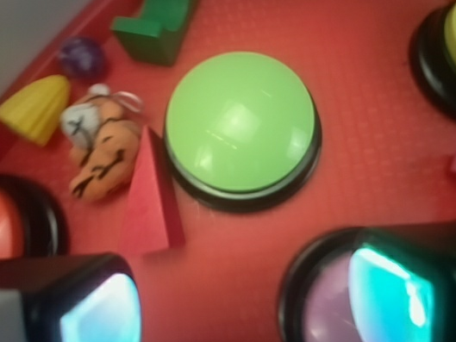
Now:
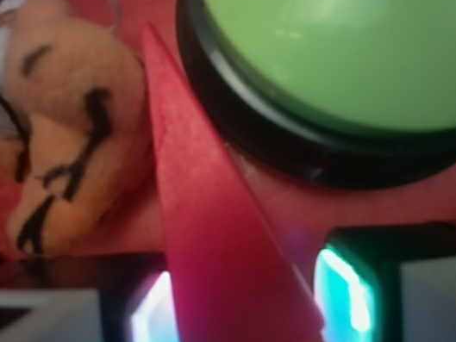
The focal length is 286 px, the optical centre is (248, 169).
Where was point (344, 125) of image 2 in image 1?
[198, 180]
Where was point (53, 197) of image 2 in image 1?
[93, 177]
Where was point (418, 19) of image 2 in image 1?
[231, 151]
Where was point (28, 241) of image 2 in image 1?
[77, 191]
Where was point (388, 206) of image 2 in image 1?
[238, 225]
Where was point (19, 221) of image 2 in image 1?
[76, 182]
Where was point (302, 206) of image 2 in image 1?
[198, 213]
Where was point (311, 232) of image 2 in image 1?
[198, 226]
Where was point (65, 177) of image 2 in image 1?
[101, 170]
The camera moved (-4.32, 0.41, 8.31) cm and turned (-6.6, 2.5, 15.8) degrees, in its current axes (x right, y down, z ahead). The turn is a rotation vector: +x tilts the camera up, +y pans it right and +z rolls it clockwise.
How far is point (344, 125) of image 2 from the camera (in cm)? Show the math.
Match in image 1: (198, 180)
Lens distortion: small
Corrected for the turn = (198, 180) rotated by (6.6, -2.5, -15.8) degrees = (186, 162)
Parallax in x = 186 - 344 = -158 px
Pixels from centre = 186 - 248 = -62 px
Depth = (focal length * move right - pixels from centre * move ahead) / parallax = (286 * (-4.32) - (-62) * 8.31) / (-158) = (-1235.52 - (-515.22)) / (-158) = -720.3 / (-158) = 4.6 cm
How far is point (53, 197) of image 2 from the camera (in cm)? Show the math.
Match in image 1: (93, 177)
Lens distortion: too large to triangulate
Depth by eye: about 5.6 cm
